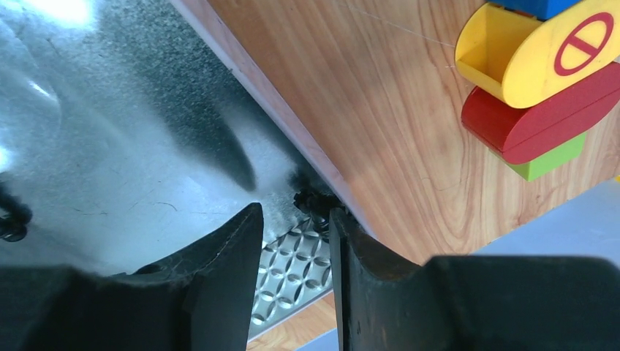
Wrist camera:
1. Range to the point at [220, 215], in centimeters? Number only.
15.9
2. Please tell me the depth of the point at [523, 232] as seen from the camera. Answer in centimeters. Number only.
35.4
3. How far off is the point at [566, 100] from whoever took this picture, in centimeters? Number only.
13.9
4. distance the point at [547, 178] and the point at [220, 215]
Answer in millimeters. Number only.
246
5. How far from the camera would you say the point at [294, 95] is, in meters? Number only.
0.133
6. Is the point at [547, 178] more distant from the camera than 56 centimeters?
no
